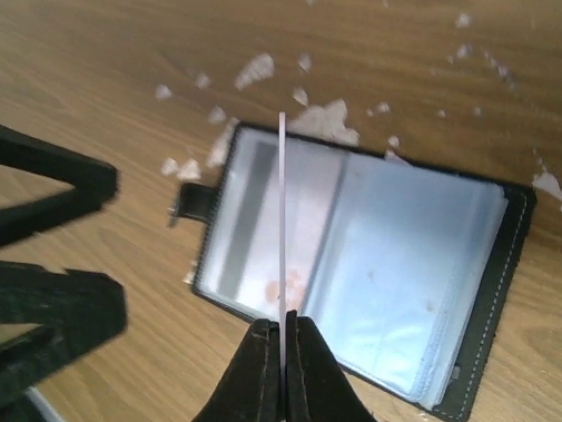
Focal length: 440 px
**Please compare point 504,22 and point 259,13 and say which is nearer to the camera.**
point 504,22

**I'd like the distance from the camera to point 71,403. (Unit: centimetres) Number only.**
30.8

**What distance separates point 59,276 from point 110,67? (Unit: centimetres) Number only.**
26.4

**In the actual world, point 71,403 is how far from point 504,22? (Unit: centimetres) Number only.**
35.0

**Give the depth of point 110,67 relative to the camera. (Unit: centimetres) Number only.**
31.7

**From the camera, how far is point 548,335? (Unit: centimetres) Number only.**
17.3

**Distance of point 259,13 relative to point 381,174? (Unit: centimetres) Number only.**
12.8

**How far does the camera sit from point 381,174? (Unit: centimetres) Number only.**
20.0

